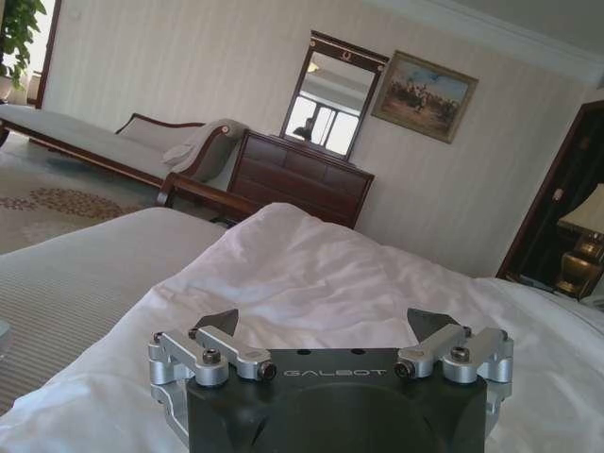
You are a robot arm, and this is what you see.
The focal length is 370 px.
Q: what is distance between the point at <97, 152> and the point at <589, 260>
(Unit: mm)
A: 3603mm
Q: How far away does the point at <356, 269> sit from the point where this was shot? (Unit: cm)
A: 110cm
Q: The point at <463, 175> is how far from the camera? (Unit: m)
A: 3.55m
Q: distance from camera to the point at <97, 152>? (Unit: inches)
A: 117in
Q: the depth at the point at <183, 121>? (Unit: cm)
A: 360cm
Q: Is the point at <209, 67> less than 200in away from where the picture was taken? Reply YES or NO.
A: YES
